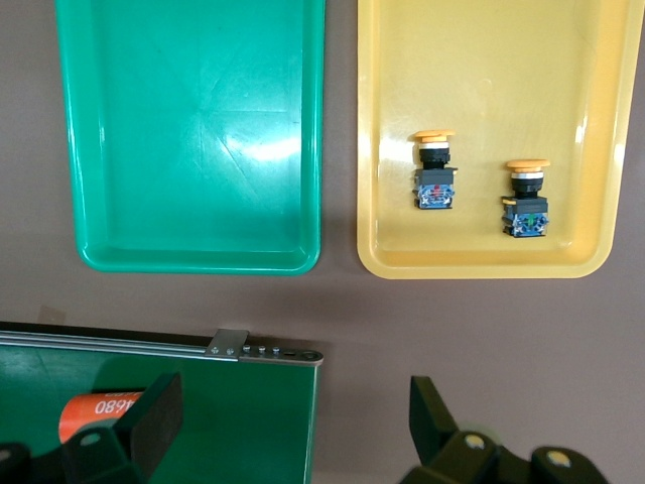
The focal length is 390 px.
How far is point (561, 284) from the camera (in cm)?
43.4
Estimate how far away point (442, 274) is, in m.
0.41
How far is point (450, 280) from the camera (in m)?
0.43
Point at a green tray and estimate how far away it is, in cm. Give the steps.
Location: (194, 96)
Opposite edges: (69, 137), (319, 137)
Span in the image = 319 - 69 = 250 px
True span ≈ 24.8 cm
Distance from the camera = focal length × true span / span in the image = 390 × 24.8 / 250 = 38.7 cm
